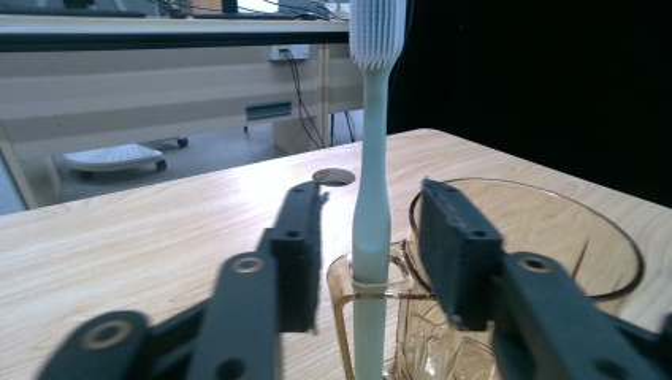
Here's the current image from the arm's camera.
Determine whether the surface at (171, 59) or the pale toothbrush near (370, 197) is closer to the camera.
The pale toothbrush near (370, 197)
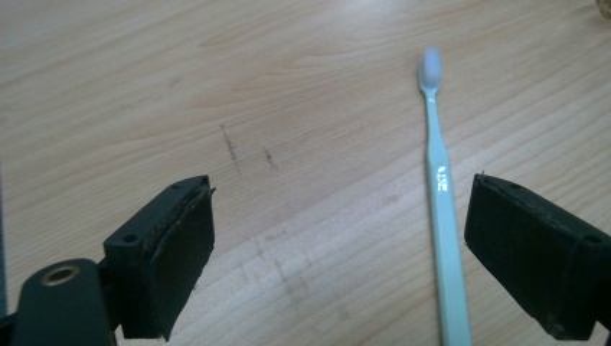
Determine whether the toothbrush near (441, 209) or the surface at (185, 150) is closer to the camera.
The toothbrush near (441, 209)
